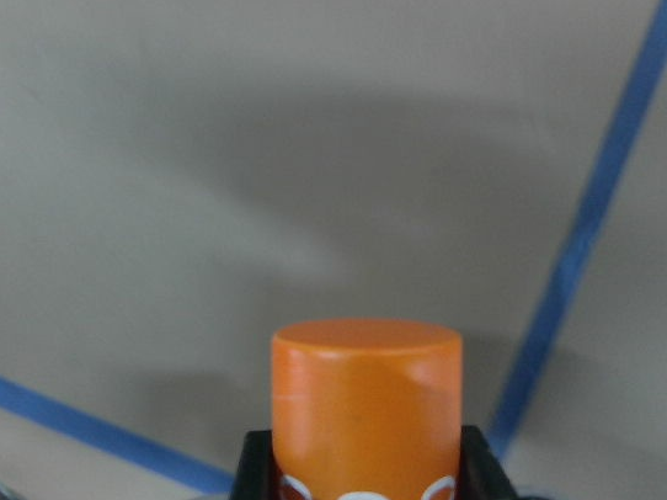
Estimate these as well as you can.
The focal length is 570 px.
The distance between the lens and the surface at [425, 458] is 12cm.
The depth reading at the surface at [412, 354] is 12cm.
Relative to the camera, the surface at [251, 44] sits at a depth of 21cm.
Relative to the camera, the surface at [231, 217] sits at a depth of 21cm.
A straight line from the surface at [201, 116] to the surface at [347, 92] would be 5cm long.
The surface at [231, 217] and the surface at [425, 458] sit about 11cm from each other.
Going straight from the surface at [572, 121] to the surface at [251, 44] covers 12cm.
